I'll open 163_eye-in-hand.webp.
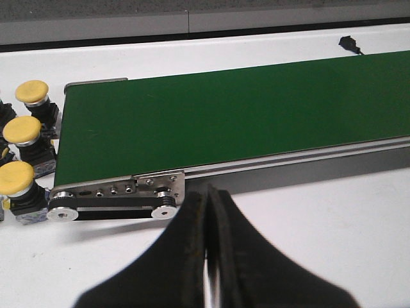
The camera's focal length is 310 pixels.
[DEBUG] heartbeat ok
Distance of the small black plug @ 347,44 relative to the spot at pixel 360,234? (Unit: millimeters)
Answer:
360
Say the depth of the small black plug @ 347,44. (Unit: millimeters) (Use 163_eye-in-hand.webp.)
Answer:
570
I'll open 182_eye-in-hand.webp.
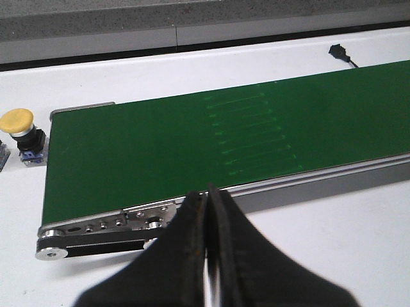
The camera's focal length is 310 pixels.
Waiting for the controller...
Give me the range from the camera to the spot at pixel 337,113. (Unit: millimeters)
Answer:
393
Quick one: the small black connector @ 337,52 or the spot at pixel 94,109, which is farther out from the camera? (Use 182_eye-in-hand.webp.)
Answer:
small black connector @ 337,52
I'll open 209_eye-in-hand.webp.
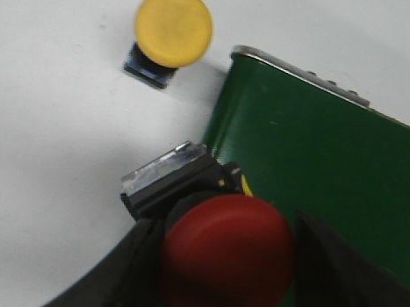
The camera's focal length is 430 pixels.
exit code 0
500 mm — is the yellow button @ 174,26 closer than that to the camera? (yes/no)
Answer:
Yes
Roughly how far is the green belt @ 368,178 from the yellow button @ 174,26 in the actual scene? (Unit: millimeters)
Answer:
134
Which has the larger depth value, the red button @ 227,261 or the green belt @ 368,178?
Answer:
green belt
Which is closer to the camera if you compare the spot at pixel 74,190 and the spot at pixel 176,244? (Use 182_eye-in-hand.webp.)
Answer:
spot at pixel 176,244
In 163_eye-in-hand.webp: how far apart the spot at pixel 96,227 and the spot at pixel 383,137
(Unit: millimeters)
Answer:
339
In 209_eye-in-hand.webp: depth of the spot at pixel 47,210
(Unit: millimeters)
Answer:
265
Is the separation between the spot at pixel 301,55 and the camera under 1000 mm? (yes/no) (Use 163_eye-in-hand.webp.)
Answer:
Yes
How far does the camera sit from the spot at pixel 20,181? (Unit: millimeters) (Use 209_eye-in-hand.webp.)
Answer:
261
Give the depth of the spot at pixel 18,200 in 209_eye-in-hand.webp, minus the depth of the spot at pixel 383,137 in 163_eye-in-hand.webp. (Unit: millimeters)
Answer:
-96
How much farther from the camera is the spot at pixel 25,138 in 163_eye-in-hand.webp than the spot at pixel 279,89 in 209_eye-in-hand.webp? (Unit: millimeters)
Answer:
117
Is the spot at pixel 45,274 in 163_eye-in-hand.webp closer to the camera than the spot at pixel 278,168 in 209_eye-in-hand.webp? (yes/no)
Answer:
No
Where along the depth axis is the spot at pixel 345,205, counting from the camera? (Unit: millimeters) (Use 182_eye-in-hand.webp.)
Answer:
390
